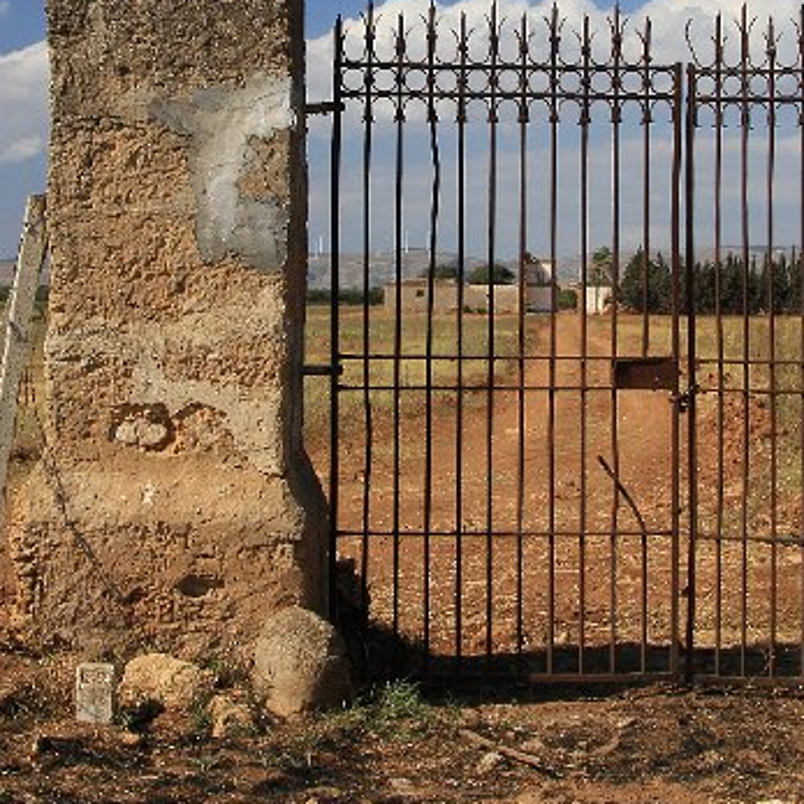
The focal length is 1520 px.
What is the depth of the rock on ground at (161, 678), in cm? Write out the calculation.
Endpoints: (120, 677), (214, 686)
Actual span ≈ 37.6 cm
Apparent span = √((214 - 120)² + (686 - 677)²) = 94 px
Depth = focal length · actual span / apparent span = 1520 · 37.6 / 94 = 608.0 cm
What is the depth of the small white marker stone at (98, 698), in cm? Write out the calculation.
Endpoints: (98, 661), (94, 726)
Actual span ≈ 25.0 cm
Apparent span = √((98 - 94)² + (726 - 661)²) = 65 px
Depth = focal length · actual span / apparent span = 1520 · 25.0 / 65 = 584.6 cm
